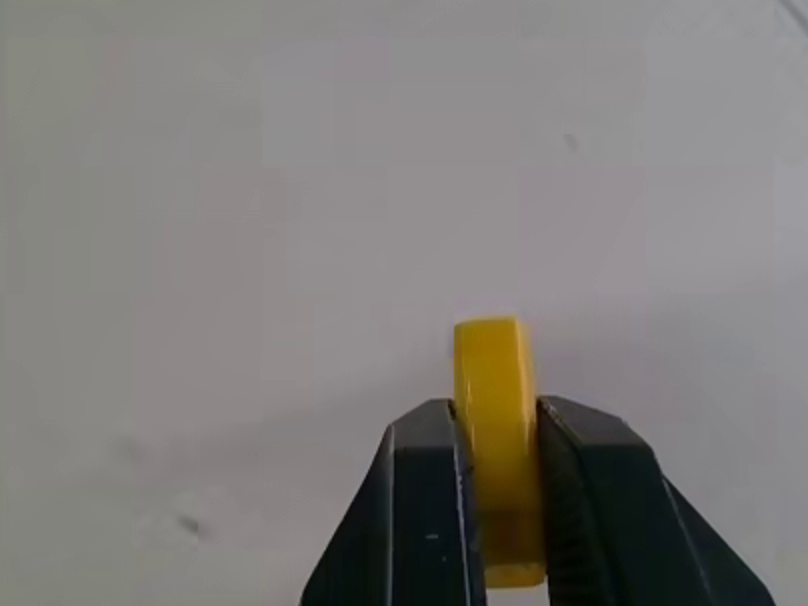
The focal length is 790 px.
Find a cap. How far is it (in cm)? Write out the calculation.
Position in the image: (495, 435)
Edge pixels: (490, 318), (506, 587)
Size in the image = sqrt((506 - 490)^2 + (587 - 318)^2) = 269 px
Actual size: about 3.3 cm
Distance = focal length * actual size / size in the image = 790 * 3.3 / 269 = 9.7 cm
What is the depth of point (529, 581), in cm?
8.8
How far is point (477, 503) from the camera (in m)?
0.088
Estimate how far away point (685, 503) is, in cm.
7.2
